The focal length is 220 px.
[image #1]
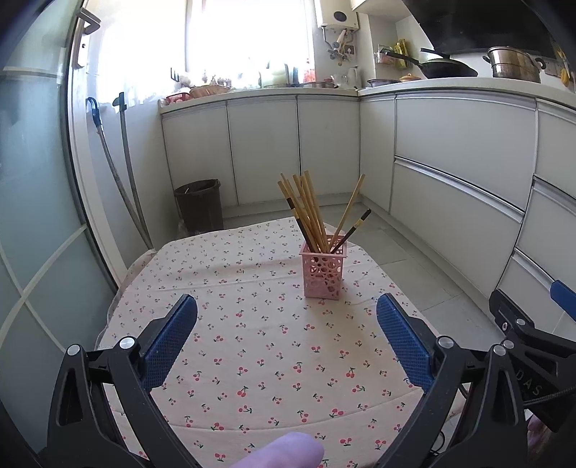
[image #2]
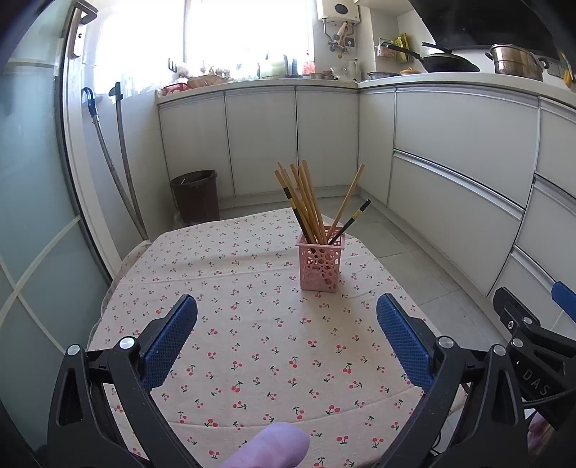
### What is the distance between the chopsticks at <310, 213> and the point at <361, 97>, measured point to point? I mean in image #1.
around 114.9 cm

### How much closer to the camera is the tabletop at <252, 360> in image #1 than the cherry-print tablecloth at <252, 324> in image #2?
4.5 cm

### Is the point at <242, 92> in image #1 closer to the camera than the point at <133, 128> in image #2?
no

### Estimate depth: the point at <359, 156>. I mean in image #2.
around 132.1 cm

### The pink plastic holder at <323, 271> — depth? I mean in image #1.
around 37.3 cm

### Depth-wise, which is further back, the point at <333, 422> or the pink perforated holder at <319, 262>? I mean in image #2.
the pink perforated holder at <319, 262>

